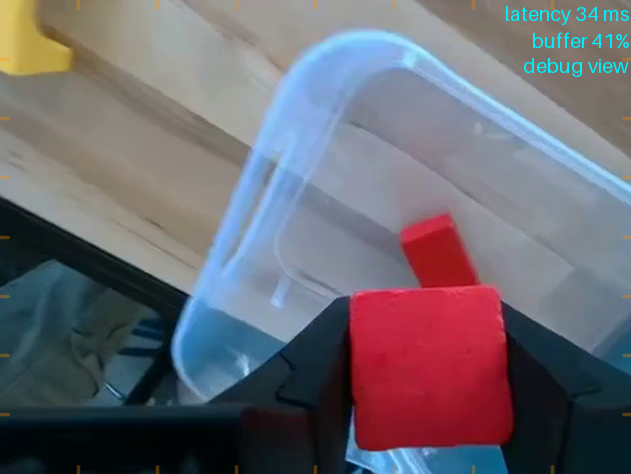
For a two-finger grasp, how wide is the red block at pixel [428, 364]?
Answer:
About 3.0 cm.
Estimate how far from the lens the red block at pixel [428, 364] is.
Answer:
About 8.3 cm.
